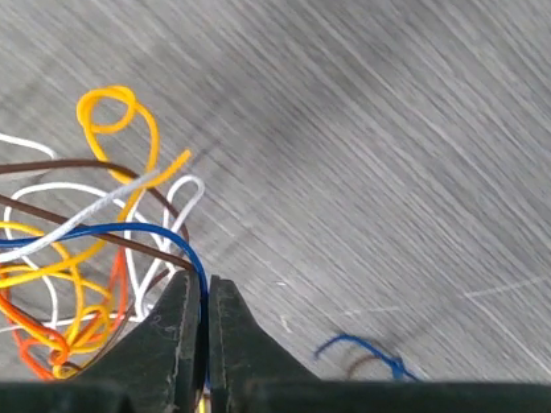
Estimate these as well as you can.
Prompt: Depth estimate for the surface at <266, 254>, please. Give it in centimetres.
Response: Around 21.0 cm

Prompt: Depth estimate for the surface at <411, 89>, please. Give it in centimetres.
Response: Around 18.8 cm

Prompt: Depth estimate for the surface at <492, 24>, please. Give it in centimetres.
Response: Around 18.1 cm

Prompt: Depth estimate for the surface at <439, 363>, please. Give it in centimetres.
Response: Around 23.2 cm

